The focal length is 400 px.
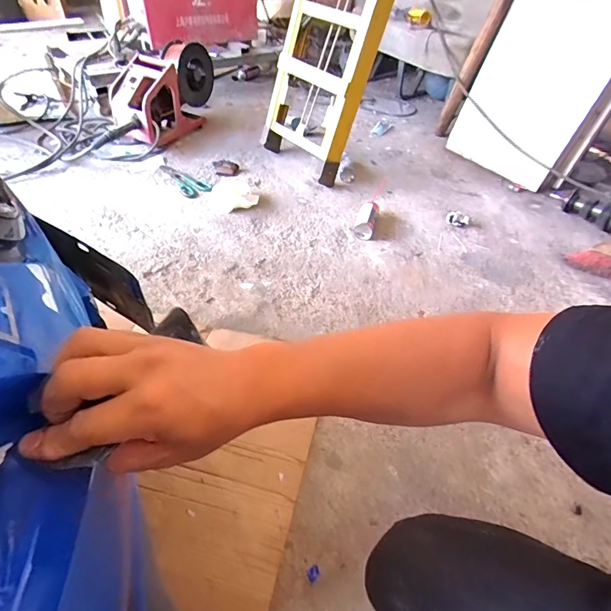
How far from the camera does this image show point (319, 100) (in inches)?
90.69

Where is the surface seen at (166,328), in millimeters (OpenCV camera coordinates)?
(-104, 17, 301)

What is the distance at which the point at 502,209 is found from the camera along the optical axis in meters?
1.626

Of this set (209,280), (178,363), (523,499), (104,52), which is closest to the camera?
(178,363)

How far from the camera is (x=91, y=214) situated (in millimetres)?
1436

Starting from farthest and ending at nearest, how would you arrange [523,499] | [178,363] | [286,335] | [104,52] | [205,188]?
[104,52] → [205,188] → [286,335] → [523,499] → [178,363]

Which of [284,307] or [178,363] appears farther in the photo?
[284,307]

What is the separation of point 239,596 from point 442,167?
1.825m

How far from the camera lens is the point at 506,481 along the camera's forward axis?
0.854 m

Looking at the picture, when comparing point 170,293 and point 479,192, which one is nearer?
point 170,293

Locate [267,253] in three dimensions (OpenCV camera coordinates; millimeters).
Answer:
(-124, -172, 1330)

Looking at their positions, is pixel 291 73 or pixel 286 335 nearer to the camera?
pixel 286 335

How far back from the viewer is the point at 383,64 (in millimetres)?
2522

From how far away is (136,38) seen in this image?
7.281ft

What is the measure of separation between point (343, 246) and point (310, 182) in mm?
422

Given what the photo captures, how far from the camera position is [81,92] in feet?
6.747

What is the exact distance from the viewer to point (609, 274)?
1.328m

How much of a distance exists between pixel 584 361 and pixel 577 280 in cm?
126.6

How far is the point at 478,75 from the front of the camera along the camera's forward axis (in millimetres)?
1874

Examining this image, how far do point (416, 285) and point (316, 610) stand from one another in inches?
34.96

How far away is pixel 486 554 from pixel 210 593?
45.6 centimetres

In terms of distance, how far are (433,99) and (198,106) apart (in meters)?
1.374

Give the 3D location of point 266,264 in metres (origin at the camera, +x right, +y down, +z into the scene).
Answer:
(-0.125, -0.132, 1.287)
